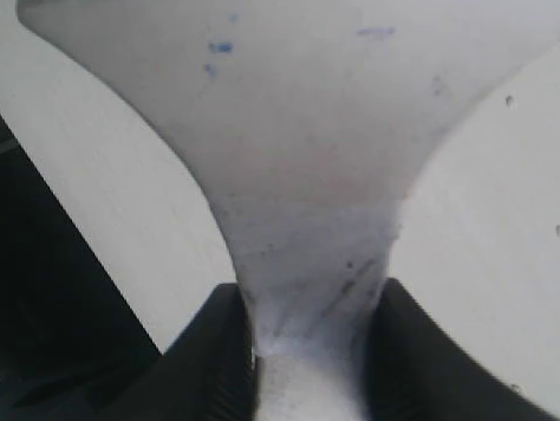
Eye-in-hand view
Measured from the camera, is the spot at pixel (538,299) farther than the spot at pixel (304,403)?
yes

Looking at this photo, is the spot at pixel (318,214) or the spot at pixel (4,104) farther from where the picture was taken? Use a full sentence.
Out of the spot at pixel (318,214) and the spot at pixel (4,104), the one further from the camera is the spot at pixel (4,104).

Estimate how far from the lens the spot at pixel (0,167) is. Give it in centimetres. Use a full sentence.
As far as I can tell, the spot at pixel (0,167) is 40.3 cm from the camera.

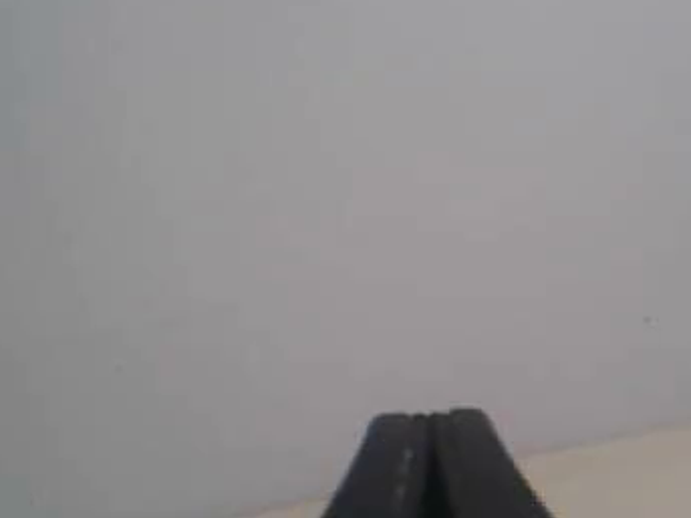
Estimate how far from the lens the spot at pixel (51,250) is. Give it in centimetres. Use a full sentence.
As far as I can tell, the spot at pixel (51,250) is 69.7 cm from the camera.

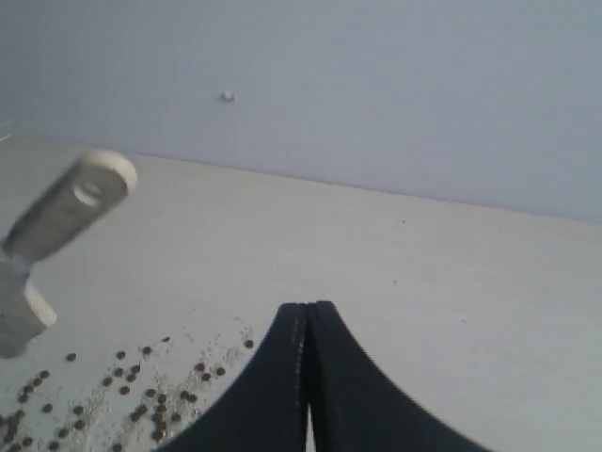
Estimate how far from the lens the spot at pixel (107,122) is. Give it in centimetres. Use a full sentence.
As far as I can tell, the spot at pixel (107,122) is 80.7 cm from the camera.

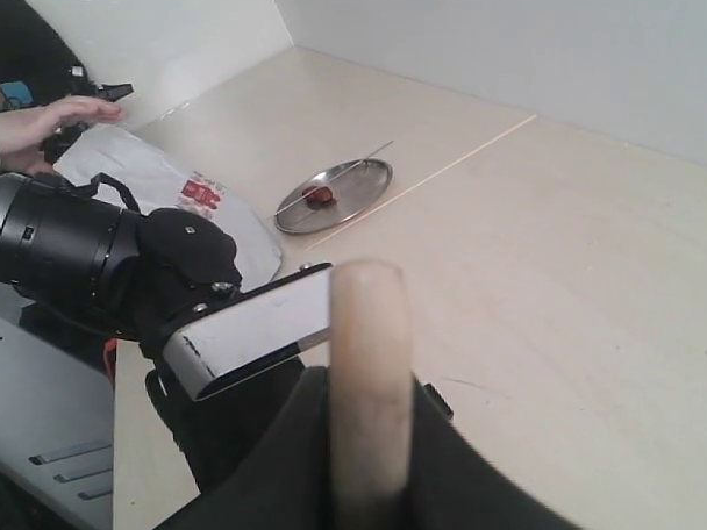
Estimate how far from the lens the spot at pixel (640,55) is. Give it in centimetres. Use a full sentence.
As far as I can tell, the spot at pixel (640,55) is 61.6 cm from the camera.

